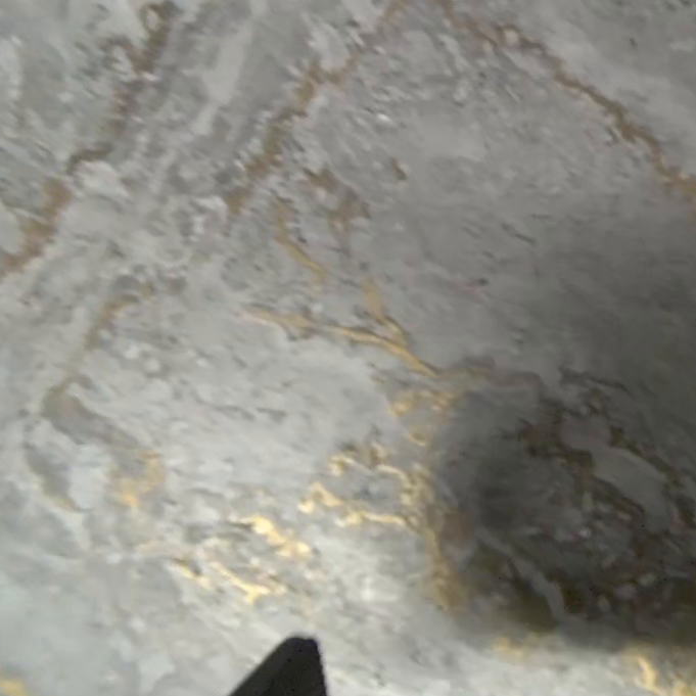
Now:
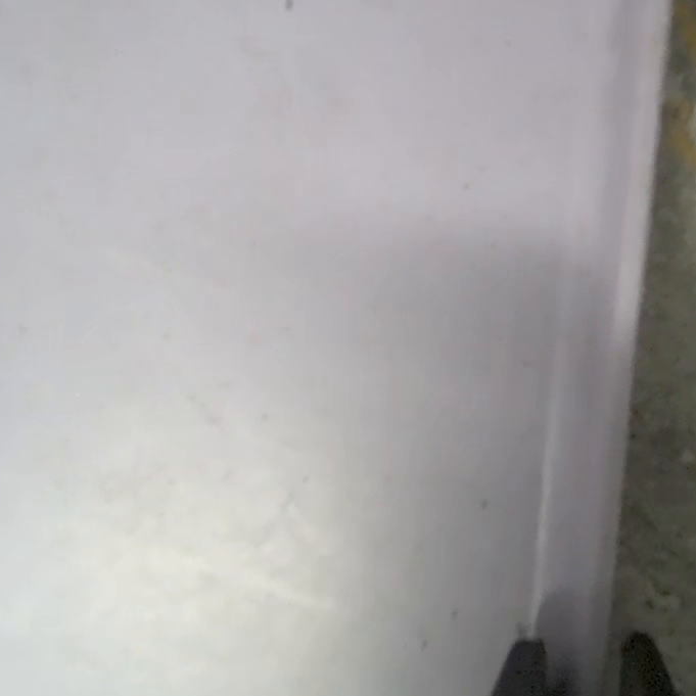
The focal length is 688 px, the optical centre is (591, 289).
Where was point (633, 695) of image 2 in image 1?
on the gripper
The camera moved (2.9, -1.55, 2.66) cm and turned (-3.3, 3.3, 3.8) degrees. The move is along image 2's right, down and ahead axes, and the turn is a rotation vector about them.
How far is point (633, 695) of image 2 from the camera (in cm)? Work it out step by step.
Same point in image 1: it moves with the camera, so can't triangulate
Depth ≈ 8.1 cm
